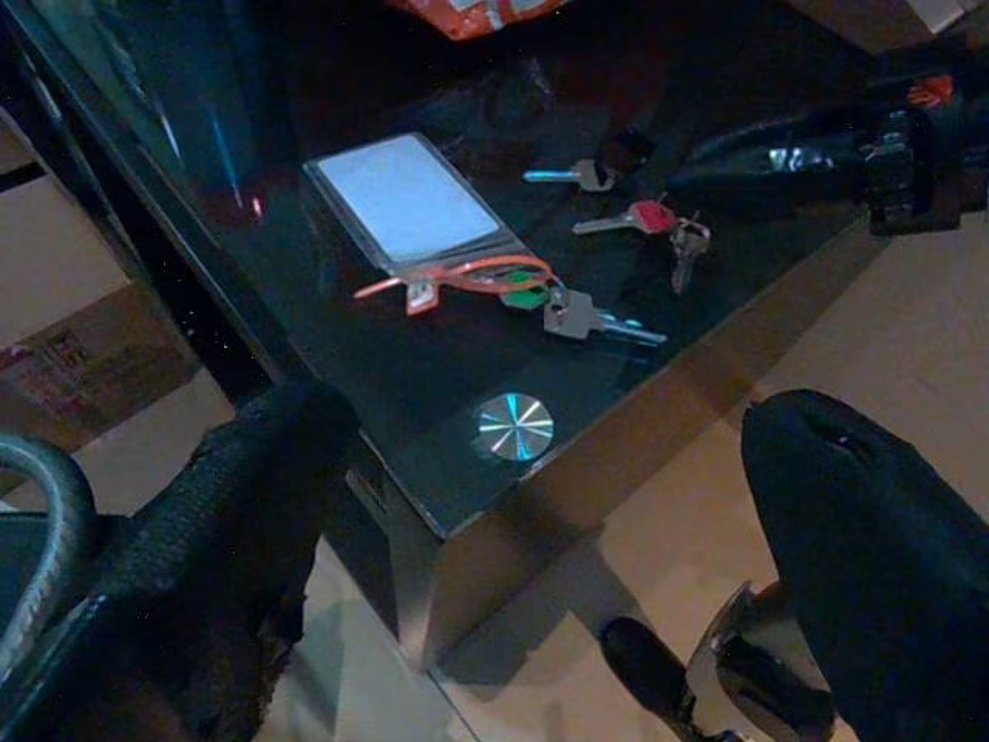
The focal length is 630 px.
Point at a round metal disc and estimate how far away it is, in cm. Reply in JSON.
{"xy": [516, 424], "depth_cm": 26.1}
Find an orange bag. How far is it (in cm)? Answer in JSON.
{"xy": [458, 27], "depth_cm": 36.6}
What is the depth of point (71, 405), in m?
0.743
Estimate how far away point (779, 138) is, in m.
0.237
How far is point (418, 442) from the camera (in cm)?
25.3
